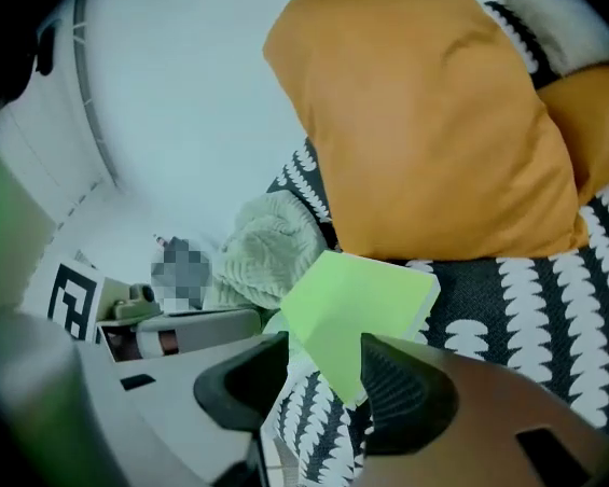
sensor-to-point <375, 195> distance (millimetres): 174
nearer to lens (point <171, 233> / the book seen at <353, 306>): book seen at <353, 306>
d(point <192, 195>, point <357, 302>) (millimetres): 1277
